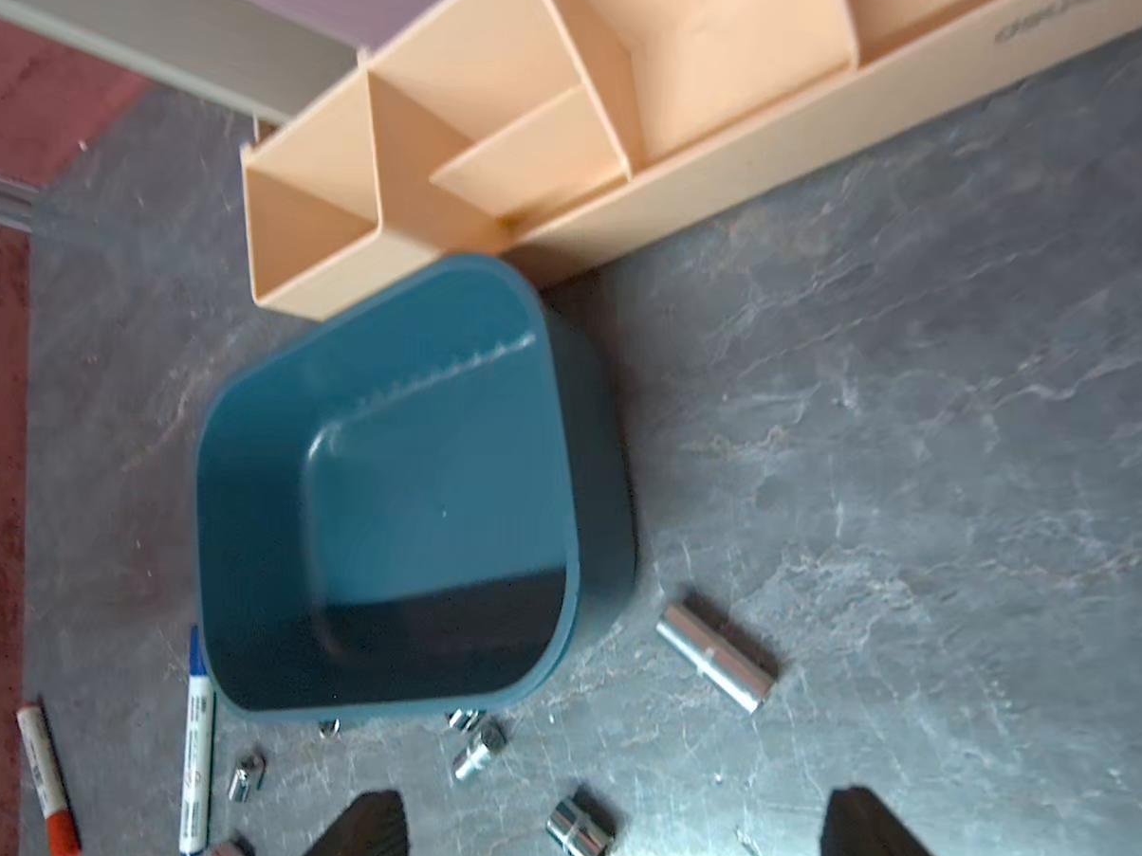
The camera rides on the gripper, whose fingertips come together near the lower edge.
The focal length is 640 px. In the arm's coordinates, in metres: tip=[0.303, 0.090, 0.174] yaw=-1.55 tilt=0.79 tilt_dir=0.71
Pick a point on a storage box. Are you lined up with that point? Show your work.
Storage box: pixel (669, 57)
Going straight down, the gripper lands at: (851, 667)
Error right in the picture ≈ -0.049 m
Error up in the picture ≈ 0.212 m
Picture right, in the arm's axes = (cos(yaw), sin(yaw)) = (cos(-1.55), sin(-1.55)) = (0.021, -1.000)
Picture up, in the arm's axes = (-sin(yaw), cos(yaw)) = (1.000, 0.021)
Move = error right · picture right + error up · picture up = -0.049 · (0.021, -1.000) + 0.212 · (1.000, 0.021) = (0.211, 0.053) m
Goal = tip + move = (0.303, 0.090) + (0.211, 0.053) = (0.514, 0.143) m
Length of the move = √(0.211² + 0.053²) = 0.218 m
Lined up (within 0.02 m)? 0.218 ≥ 0.02, so no
